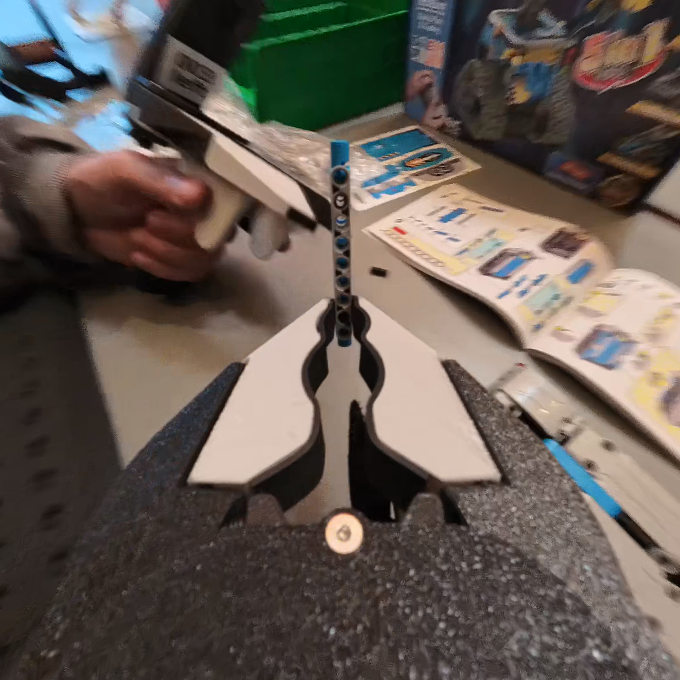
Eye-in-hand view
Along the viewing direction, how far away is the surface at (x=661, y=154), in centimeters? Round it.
26
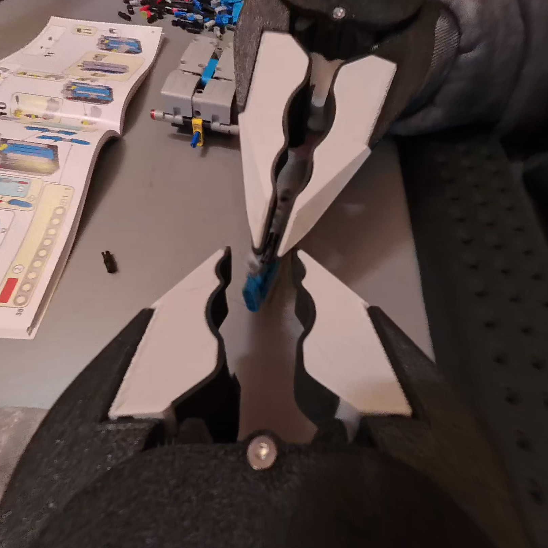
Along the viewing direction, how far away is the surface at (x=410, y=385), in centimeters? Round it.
7
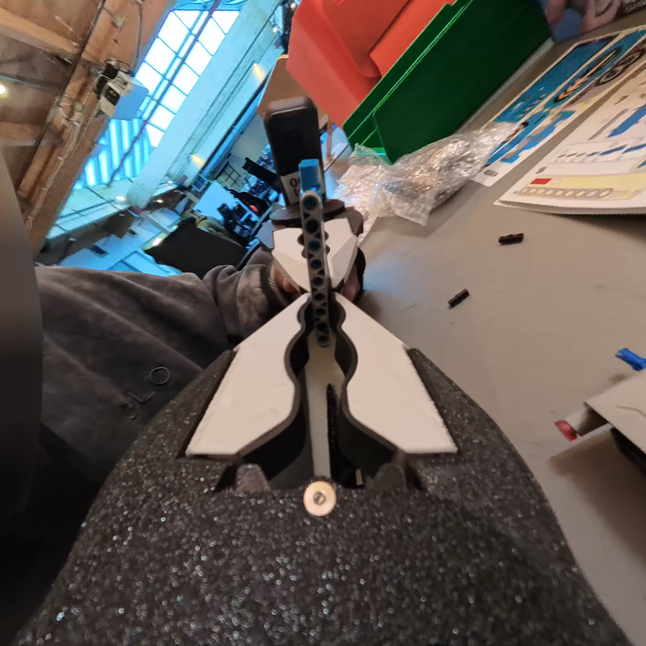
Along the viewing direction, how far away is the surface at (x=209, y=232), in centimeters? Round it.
146
